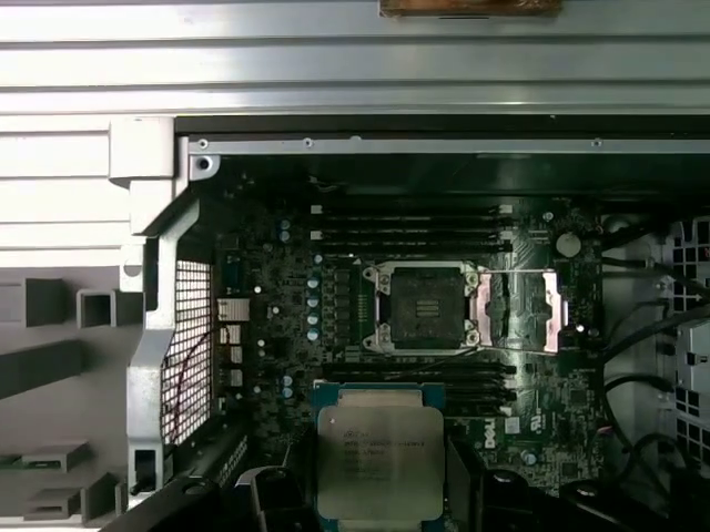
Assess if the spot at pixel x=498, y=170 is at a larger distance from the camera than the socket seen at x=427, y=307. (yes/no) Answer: No
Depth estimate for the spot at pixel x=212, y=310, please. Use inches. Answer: The spot at pixel x=212, y=310 sits about 12.7 in away.
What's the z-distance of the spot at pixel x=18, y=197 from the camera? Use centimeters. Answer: 38.0 cm from the camera.
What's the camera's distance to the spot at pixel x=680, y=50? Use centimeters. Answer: About 38.0 cm from the camera.
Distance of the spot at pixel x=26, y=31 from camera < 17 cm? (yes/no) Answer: No
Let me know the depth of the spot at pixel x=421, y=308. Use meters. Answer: About 0.354 m from the camera.
